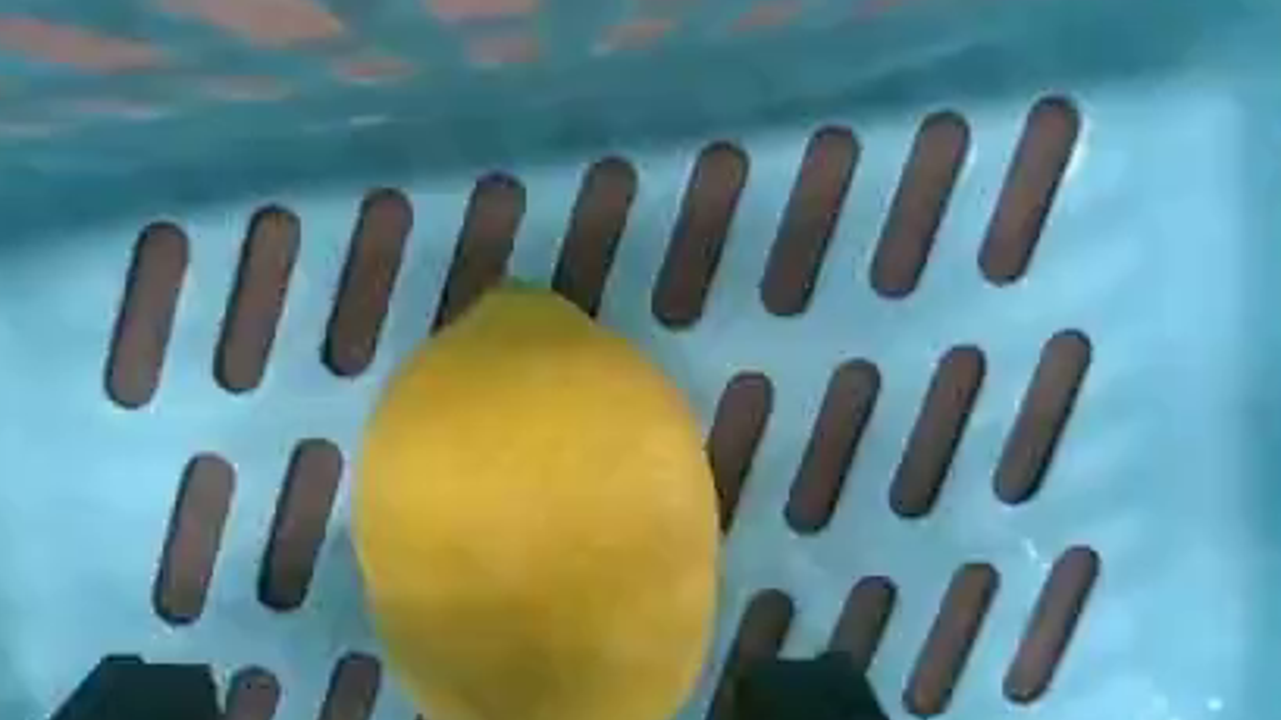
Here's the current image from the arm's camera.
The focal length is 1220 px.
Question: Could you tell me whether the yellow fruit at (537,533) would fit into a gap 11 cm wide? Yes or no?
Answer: yes

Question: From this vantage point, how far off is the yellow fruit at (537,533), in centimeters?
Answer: 19.0

